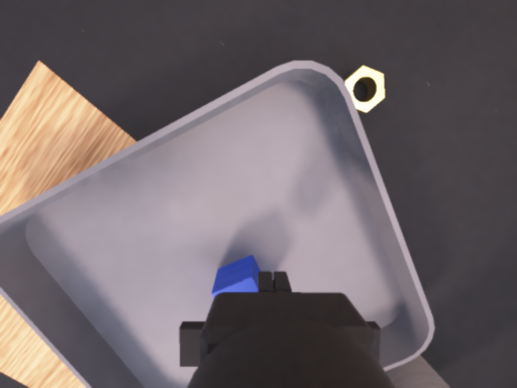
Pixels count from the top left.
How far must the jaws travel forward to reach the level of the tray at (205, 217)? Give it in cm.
Roughly 2.9 centimetres.
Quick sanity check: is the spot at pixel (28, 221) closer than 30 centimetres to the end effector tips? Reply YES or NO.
YES
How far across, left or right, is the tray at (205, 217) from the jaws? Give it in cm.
For the tray at (205, 217): 5.2 centimetres to the left.
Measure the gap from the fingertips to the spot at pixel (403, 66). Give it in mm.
approx 184 millimetres
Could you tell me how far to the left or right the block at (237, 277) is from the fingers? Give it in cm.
About 2.5 centimetres to the left.
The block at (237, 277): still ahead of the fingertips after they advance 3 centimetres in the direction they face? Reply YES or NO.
NO
